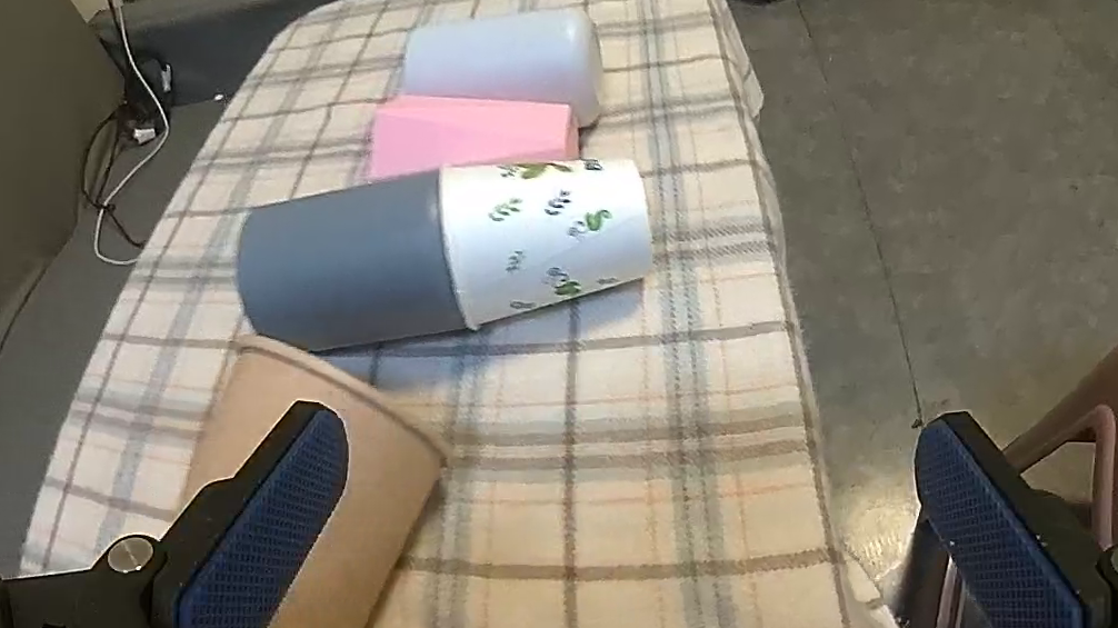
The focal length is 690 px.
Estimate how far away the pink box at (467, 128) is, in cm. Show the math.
Physical size ≈ 9.9 cm
Endpoints: (371, 138), (571, 118)
Size in pixels = sqrt((571 - 371)^2 + (138 - 118)^2) = 201 px
Distance from the camera = focal length * physical size / size in pixels = 690 * 9.9 / 201 = 34.0 cm
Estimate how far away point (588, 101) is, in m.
0.37
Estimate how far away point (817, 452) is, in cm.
24.2
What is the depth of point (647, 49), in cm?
45.0
